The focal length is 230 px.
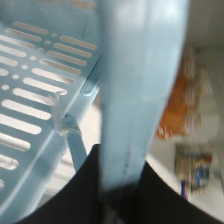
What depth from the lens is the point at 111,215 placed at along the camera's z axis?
0.280 feet

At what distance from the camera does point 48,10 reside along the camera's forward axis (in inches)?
12.87

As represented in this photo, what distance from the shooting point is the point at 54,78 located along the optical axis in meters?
0.29

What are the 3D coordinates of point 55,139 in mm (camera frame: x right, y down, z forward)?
(-57, 27, 235)

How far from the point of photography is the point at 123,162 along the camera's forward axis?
0.10 m

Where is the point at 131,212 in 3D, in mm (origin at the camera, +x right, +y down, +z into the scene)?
(5, 27, 64)

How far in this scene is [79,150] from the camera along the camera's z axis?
0.591ft

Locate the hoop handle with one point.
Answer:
[137,93]

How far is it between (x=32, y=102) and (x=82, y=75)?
2.80 inches

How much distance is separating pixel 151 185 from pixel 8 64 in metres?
0.27

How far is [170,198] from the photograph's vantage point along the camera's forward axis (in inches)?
2.81

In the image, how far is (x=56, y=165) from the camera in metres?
0.22

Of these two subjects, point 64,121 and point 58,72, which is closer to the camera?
point 64,121

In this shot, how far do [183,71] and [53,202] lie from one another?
0.54 m

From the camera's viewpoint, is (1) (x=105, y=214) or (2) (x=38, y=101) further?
(2) (x=38, y=101)

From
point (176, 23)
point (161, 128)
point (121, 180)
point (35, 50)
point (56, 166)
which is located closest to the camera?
point (176, 23)

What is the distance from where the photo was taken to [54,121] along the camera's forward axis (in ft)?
0.81
